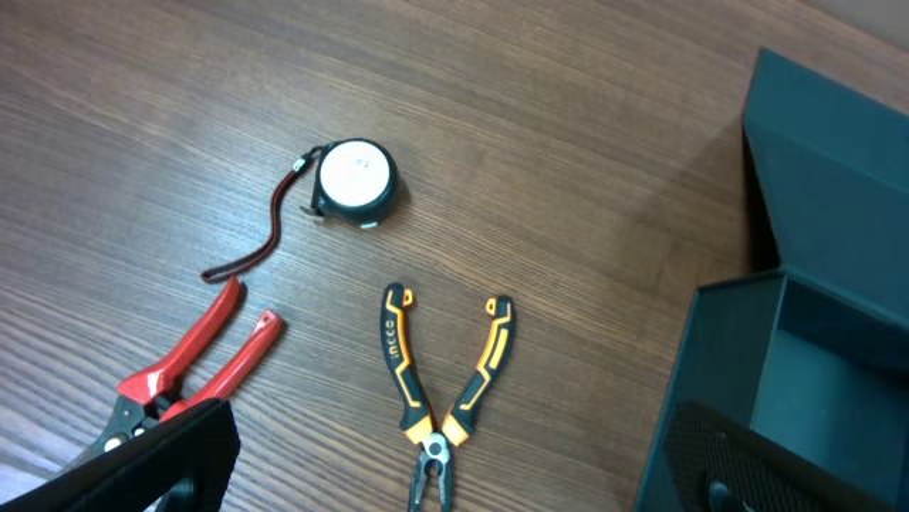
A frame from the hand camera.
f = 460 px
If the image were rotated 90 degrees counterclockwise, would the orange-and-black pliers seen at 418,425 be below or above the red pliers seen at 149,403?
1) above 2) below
1
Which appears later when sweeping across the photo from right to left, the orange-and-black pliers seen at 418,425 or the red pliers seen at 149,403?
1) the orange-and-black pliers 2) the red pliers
2
